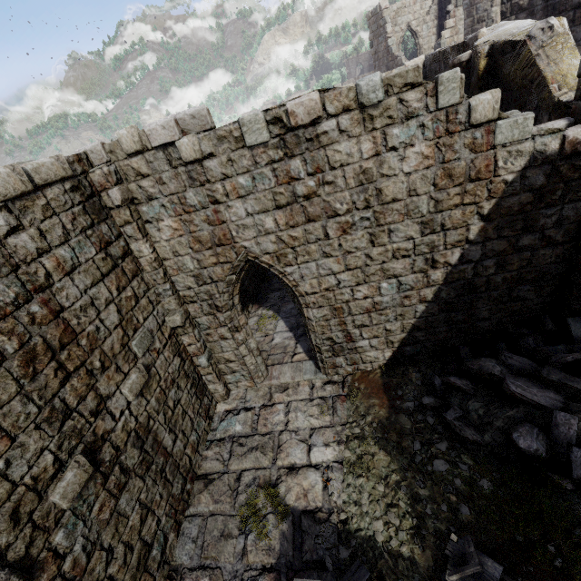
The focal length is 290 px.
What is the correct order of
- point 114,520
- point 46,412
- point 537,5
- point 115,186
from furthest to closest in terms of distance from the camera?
point 537,5 > point 115,186 > point 114,520 > point 46,412

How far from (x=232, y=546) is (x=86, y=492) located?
2.93 metres

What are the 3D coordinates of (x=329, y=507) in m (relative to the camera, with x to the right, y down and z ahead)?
(0.75, 4.19, 5.62)

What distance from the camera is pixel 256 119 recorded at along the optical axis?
4898 mm

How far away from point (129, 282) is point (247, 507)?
524 cm

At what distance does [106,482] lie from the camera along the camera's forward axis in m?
4.71

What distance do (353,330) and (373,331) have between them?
49 centimetres

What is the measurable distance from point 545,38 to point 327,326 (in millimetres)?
7743

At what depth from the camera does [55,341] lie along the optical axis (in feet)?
14.2

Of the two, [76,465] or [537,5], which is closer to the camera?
[76,465]

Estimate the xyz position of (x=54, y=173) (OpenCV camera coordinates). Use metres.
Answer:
(-3.84, -1.90, 4.74)

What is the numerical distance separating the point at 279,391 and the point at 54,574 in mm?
5309

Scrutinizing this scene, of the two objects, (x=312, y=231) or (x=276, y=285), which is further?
(x=276, y=285)

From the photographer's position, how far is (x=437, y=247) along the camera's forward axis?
5906 millimetres

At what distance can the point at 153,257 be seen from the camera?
6270mm

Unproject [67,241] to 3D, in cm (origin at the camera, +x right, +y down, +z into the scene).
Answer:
(-367, -80, 479)

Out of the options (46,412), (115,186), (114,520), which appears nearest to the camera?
(46,412)

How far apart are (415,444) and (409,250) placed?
3992mm

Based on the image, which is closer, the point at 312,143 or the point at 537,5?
the point at 312,143

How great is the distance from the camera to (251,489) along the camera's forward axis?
6285 millimetres

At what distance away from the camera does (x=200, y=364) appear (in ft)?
25.1

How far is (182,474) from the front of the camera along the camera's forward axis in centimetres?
646

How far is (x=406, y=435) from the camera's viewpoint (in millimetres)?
6219
